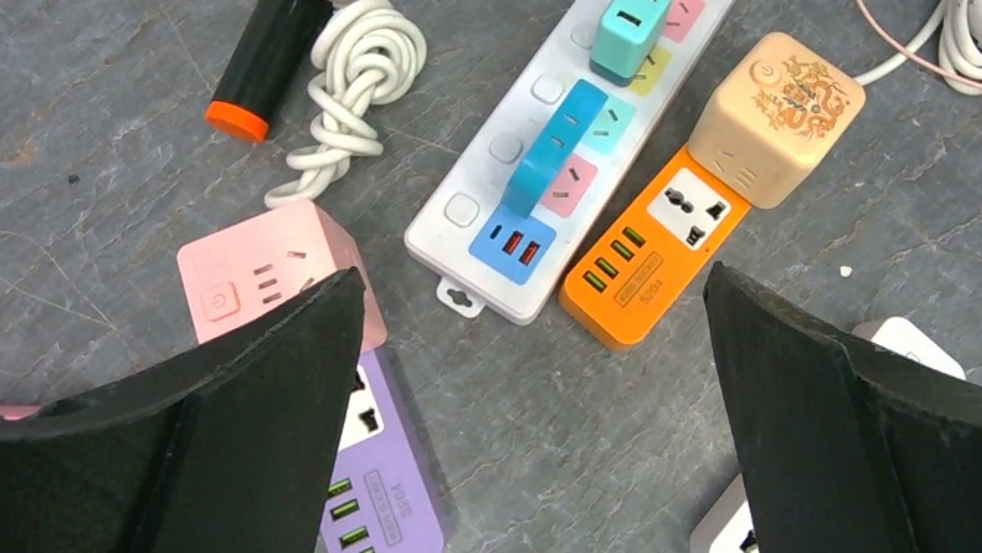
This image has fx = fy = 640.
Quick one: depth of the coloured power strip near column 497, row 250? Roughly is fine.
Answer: About 0.32 meters.
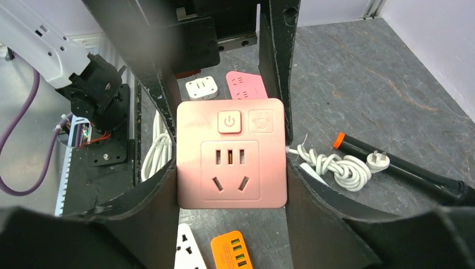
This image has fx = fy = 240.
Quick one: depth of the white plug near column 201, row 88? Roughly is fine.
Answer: About 0.53 meters.
